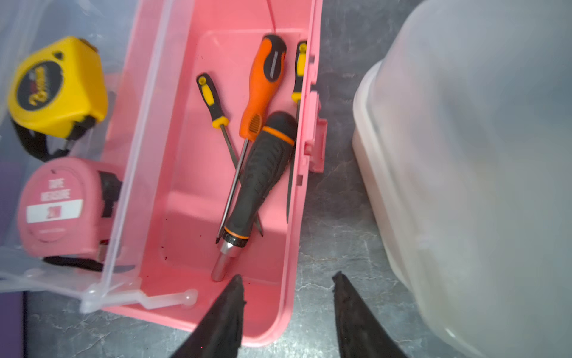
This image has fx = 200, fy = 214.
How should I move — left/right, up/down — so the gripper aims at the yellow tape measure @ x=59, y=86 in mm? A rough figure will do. left: 147 millimeters, up: 78 millimeters
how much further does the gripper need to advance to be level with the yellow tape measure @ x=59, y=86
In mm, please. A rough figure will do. 75 millimeters
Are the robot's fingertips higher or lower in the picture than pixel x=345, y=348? higher
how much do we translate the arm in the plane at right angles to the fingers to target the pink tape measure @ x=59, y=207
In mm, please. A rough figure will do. left: 132 millimeters, up: 21 millimeters
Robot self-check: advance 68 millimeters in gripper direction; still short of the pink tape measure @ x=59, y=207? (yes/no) no
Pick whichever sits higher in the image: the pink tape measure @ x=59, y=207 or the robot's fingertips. the pink tape measure @ x=59, y=207
